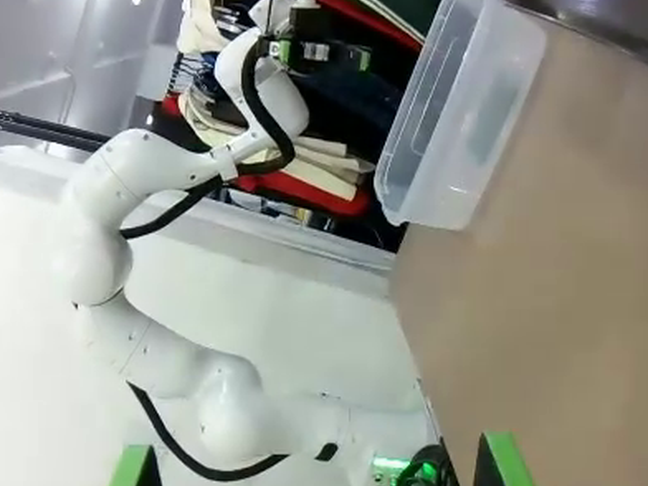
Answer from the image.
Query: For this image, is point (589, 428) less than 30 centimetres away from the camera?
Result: No
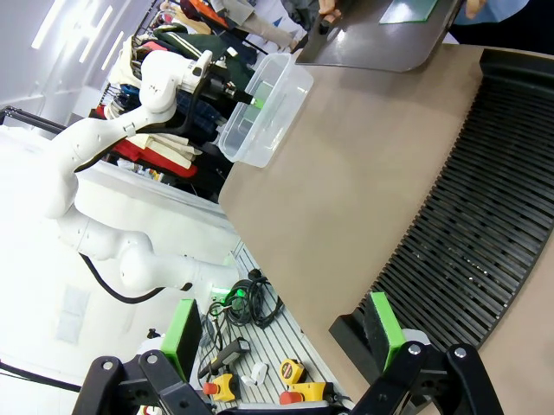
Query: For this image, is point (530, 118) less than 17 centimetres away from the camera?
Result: No
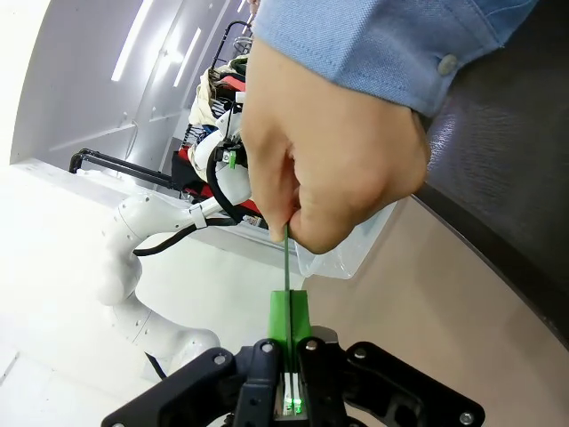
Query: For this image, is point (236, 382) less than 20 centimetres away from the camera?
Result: Yes
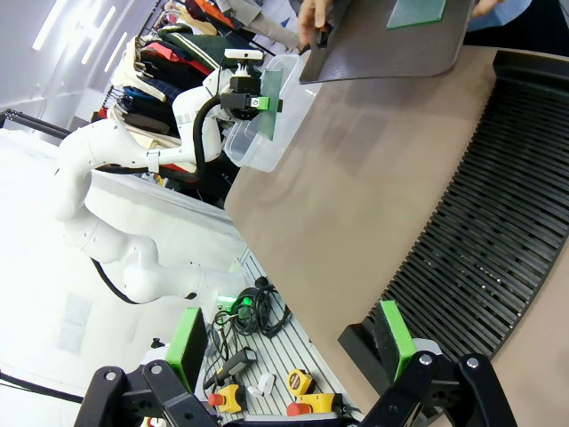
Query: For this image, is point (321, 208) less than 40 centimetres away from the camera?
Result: No
